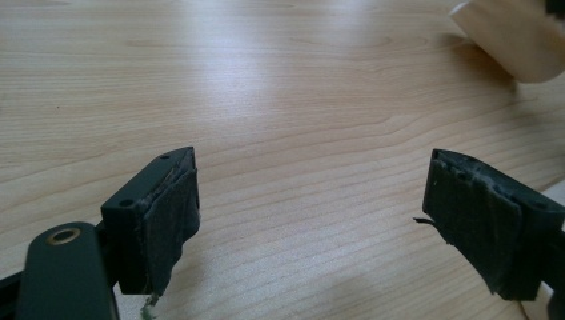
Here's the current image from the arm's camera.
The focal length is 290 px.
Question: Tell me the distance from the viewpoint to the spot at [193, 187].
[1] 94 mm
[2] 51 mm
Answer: 1

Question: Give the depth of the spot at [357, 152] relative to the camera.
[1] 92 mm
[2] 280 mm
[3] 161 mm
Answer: 3

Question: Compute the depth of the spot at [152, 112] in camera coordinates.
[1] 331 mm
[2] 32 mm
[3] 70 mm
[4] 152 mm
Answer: 4

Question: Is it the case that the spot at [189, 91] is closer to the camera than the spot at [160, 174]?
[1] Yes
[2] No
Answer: 2

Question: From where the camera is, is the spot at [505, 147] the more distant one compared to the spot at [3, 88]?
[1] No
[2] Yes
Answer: 2

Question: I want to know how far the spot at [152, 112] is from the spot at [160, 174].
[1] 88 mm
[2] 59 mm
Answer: 1

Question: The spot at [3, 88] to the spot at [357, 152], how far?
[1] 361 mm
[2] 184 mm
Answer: 2

